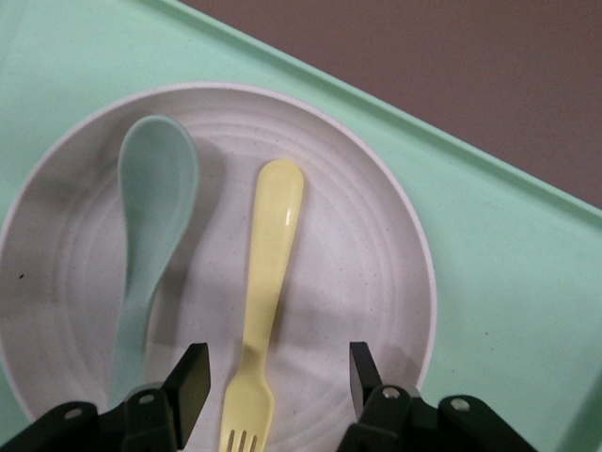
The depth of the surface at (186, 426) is 12.6 cm.
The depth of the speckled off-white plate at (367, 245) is 18.2 cm.
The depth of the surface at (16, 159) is 18.6 cm.
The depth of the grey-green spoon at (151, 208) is 16.9 cm.
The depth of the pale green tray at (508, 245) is 18.1 cm.
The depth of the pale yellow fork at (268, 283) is 17.7 cm.
